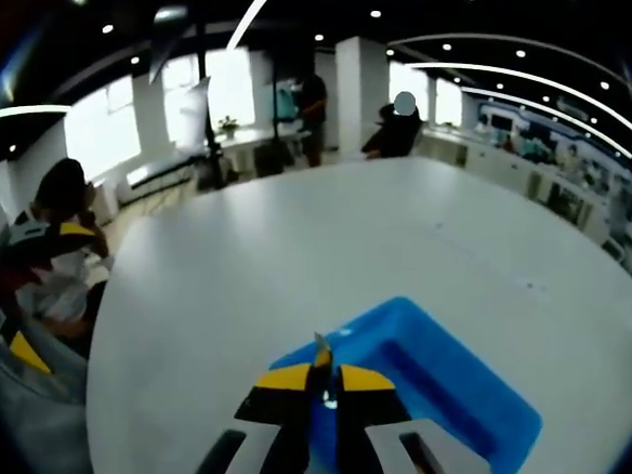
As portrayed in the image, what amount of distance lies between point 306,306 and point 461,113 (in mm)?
6250

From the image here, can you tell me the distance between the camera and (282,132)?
1962 millimetres

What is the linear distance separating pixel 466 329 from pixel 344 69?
3909 millimetres

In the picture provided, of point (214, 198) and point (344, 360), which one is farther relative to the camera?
point (214, 198)

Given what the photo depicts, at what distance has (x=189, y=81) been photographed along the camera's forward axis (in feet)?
9.037

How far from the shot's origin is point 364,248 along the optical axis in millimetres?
338

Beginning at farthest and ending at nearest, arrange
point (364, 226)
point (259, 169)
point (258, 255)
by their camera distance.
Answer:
point (259, 169) → point (364, 226) → point (258, 255)

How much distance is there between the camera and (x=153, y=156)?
308.1 cm

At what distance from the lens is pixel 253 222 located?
43.0 centimetres

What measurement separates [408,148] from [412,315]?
158.7 centimetres

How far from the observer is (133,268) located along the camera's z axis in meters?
0.319

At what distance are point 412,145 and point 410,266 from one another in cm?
147.7

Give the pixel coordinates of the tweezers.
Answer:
[321, 353]

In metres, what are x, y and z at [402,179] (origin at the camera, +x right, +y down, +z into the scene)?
(0.254, -0.175, 0.636)

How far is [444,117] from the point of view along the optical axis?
4.311m

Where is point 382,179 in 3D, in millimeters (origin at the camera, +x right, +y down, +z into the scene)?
(193, -171, 636)

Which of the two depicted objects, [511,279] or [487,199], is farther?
[487,199]

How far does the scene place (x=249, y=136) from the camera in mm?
2124
